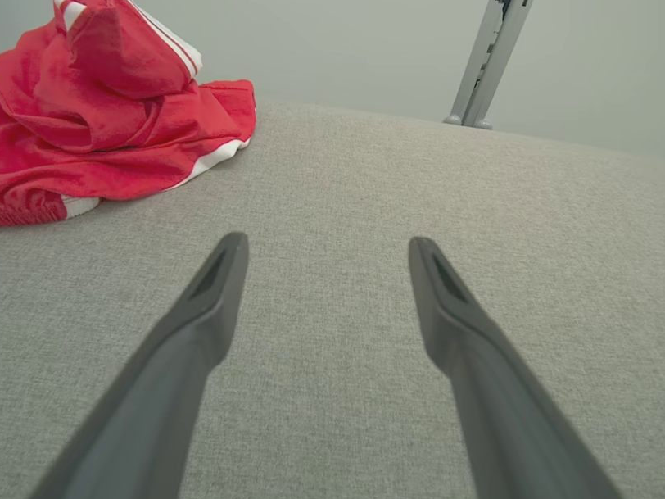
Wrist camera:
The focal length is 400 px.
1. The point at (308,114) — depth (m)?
~0.448m.
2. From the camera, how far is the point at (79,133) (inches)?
~10.0in.
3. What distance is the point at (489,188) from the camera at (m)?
~0.369m.
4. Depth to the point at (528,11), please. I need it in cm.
~73.3cm.
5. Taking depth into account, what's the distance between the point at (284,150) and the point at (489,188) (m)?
~0.192m.
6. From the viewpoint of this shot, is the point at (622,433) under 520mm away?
Yes.
